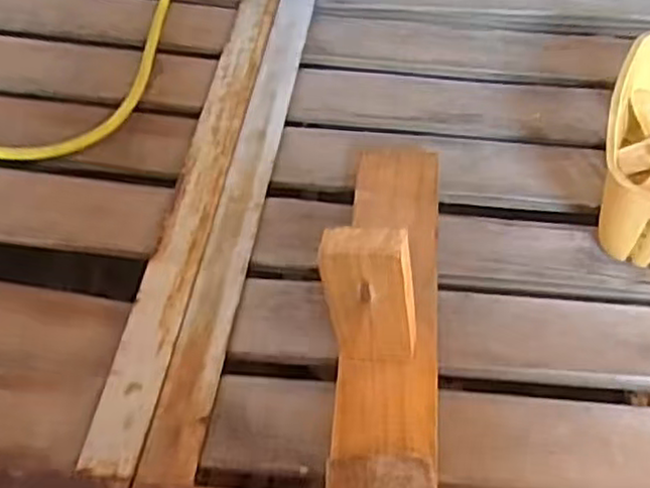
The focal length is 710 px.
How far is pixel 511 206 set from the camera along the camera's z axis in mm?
519

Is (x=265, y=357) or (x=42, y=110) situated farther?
(x=42, y=110)

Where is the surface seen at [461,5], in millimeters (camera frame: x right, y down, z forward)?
(127, -219, 661)

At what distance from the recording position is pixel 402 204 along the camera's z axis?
491 millimetres

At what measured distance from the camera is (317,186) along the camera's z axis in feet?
1.770

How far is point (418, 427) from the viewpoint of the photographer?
39.3cm

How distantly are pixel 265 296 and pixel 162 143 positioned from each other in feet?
0.558

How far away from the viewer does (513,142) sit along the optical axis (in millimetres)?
557

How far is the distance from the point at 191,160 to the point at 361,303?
0.787 feet

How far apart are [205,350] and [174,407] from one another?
4.1cm

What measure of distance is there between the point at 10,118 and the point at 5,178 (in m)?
0.059

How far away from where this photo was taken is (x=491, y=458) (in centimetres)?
39.6

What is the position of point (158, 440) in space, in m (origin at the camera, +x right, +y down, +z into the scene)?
(-0.096, 0.115, 0.424)

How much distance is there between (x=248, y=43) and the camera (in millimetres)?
641

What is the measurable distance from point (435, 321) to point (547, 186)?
6.12 inches

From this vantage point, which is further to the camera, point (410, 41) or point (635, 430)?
point (410, 41)

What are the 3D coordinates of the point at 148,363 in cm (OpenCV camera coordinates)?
(-10.8, 7.5, 45.5)

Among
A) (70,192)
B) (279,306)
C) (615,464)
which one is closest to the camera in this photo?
(615,464)

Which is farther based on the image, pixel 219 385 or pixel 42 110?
pixel 42 110

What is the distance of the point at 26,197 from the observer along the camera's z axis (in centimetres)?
54.0

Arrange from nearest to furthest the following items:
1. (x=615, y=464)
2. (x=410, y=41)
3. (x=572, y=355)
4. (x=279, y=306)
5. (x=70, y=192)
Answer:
(x=615, y=464) < (x=572, y=355) < (x=279, y=306) < (x=70, y=192) < (x=410, y=41)

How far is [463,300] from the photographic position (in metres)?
0.467

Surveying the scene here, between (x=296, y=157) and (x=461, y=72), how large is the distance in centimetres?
17.5
